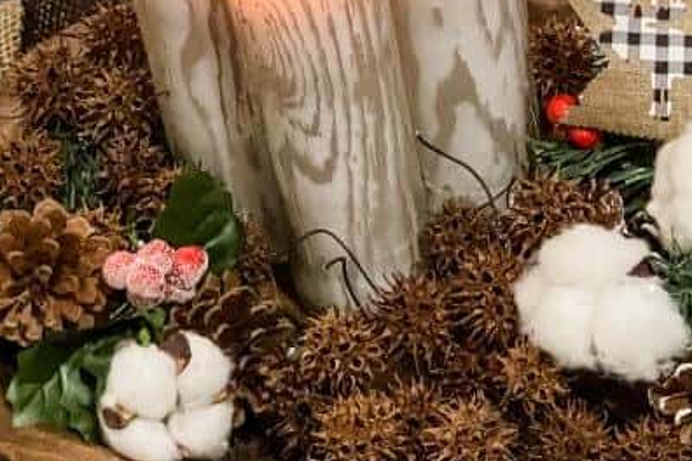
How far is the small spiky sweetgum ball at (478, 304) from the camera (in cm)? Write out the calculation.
Opposite edges: (488, 249), (488, 350)
True size ≈ 3.5 cm
Apparent size = 350 − 249 = 101 px
Focal length ≈ 1870 px
Distance from the camera = focal length × true size / apparent size = 1870 × 3.5 / 101 = 64.8 cm
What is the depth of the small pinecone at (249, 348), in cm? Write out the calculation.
Opposite edges: (177, 311), (262, 407)
True size ≈ 4.3 cm
Apparent size = √((262 − 177)² + (407 − 311)²) = 128 px
Distance from the camera = focal length × true size / apparent size = 1870 × 4.3 / 128 = 62.8 cm
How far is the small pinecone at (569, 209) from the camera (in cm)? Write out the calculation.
Opposite edges: (503, 230), (614, 191)
True size ≈ 4.2 cm
Apparent size = √((614 − 503)² + (230 − 191)²) = 118 px
Distance from the camera = focal length × true size / apparent size = 1870 × 4.2 / 118 = 66.6 cm
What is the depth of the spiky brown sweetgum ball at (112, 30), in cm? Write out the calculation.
Opposite edges: (82, 42), (143, 42)
True size ≈ 2.4 cm
Apparent size = 143 − 82 = 61 px
Distance from the camera = focal length × true size / apparent size = 1870 × 2.4 / 61 = 73.6 cm
